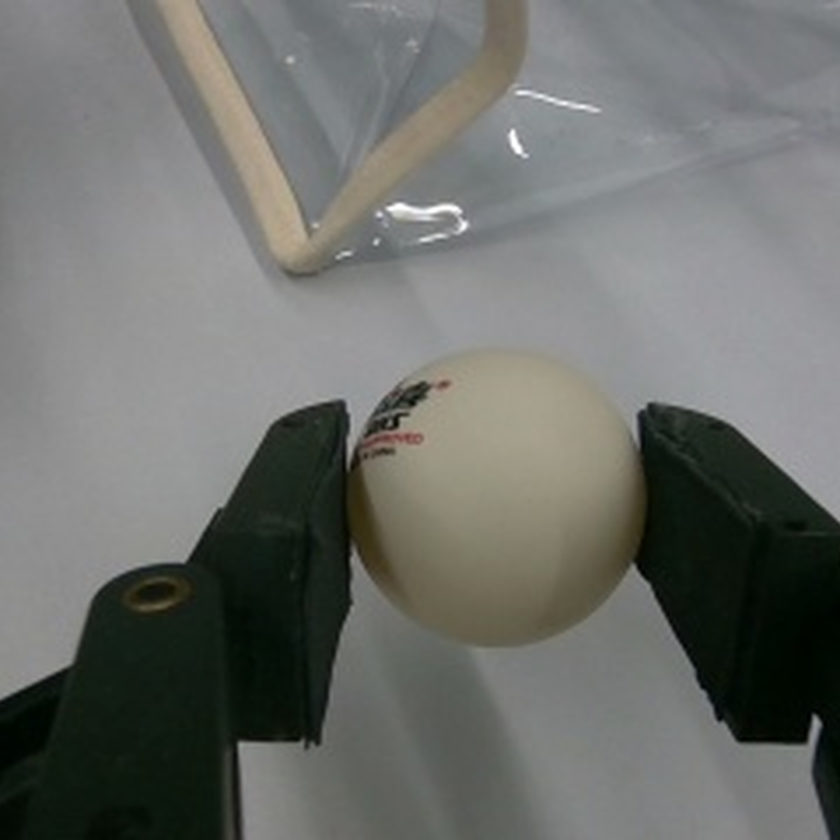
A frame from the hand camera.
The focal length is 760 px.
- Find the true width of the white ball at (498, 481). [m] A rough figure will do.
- That'd be about 0.03m.
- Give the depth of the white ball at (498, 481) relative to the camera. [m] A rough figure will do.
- Around 0.07m.
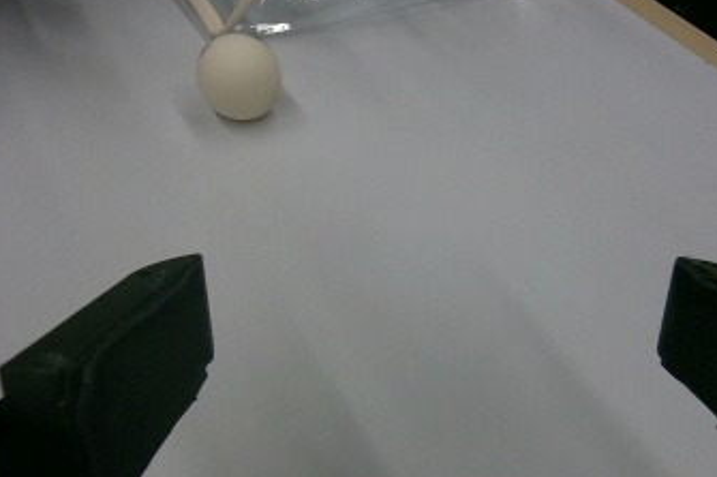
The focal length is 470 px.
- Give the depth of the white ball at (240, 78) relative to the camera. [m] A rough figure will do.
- Around 0.21m.
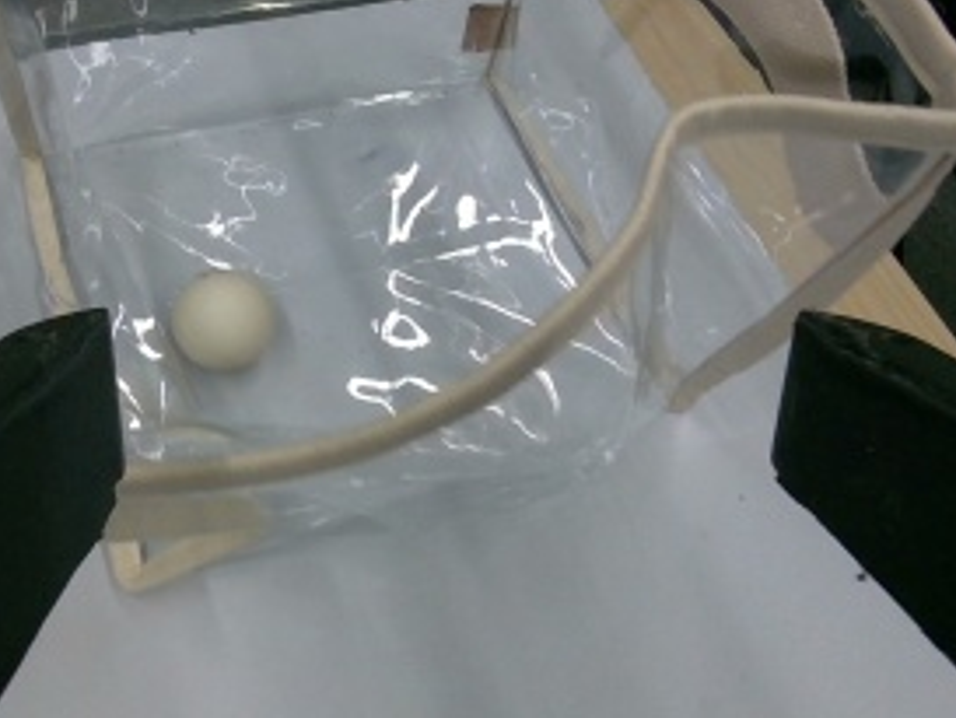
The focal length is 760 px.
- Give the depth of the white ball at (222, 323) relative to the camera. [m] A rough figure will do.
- Around 0.31m.
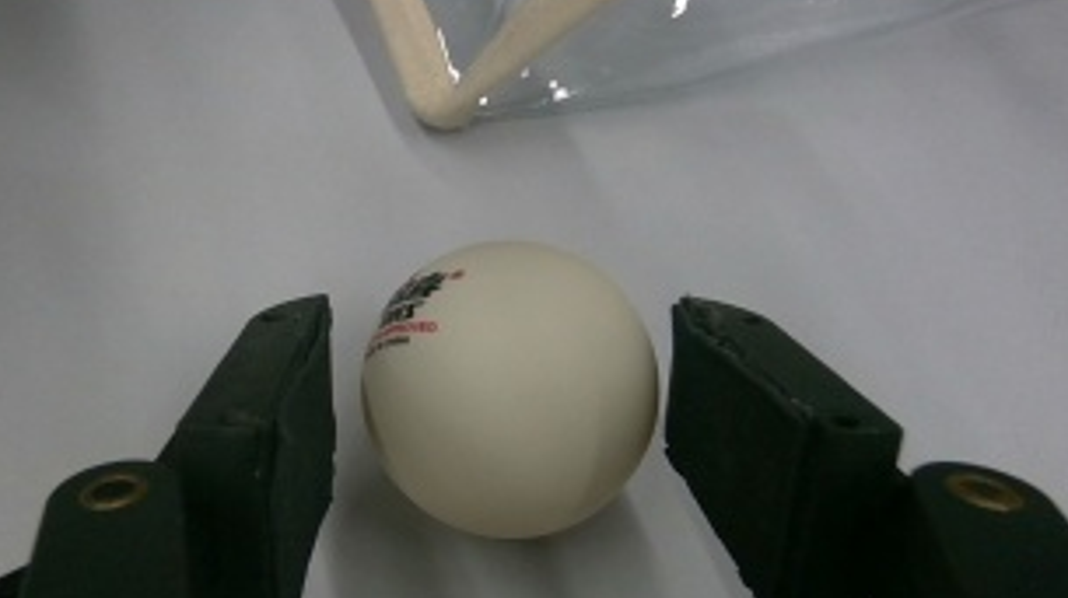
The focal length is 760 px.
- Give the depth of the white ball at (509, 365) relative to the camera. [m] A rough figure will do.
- Around 0.08m.
